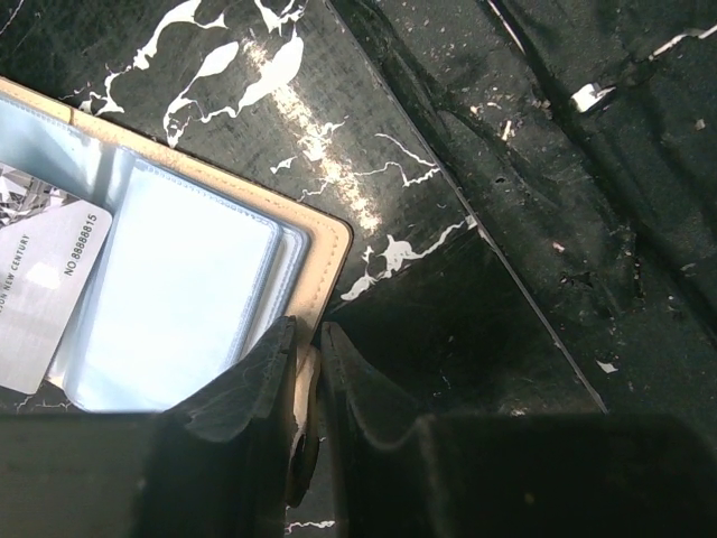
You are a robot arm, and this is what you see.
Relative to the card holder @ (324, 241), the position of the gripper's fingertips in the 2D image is lower.
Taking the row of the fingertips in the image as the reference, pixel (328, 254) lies above it.
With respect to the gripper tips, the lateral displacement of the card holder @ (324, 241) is 0.5 centimetres to the right.
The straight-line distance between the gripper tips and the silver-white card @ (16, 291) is 10.3 centimetres.
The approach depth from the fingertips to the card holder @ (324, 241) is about 1.9 centimetres.
